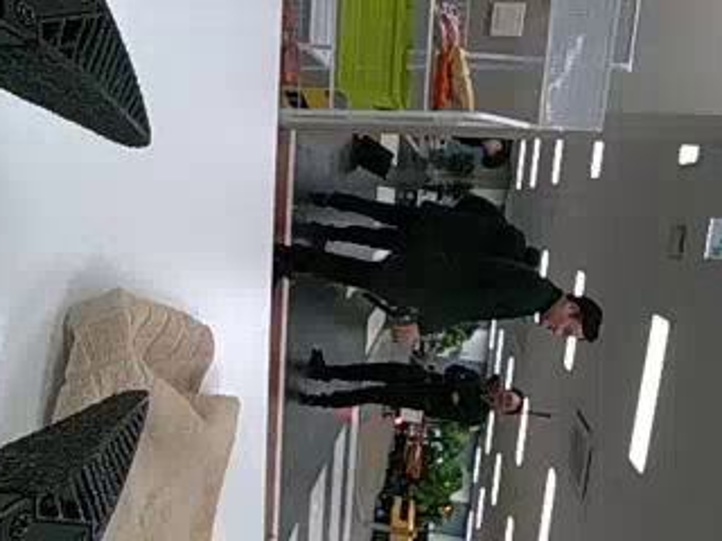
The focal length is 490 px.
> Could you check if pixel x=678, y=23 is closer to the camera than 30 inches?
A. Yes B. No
B
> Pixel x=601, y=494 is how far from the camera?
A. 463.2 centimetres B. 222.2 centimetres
A
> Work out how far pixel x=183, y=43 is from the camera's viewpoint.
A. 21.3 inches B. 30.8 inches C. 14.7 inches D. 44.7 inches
C
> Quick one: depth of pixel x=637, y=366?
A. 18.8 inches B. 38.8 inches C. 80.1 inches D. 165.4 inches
D
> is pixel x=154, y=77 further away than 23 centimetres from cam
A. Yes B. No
A
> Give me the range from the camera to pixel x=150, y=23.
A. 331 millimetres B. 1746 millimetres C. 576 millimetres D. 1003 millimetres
A
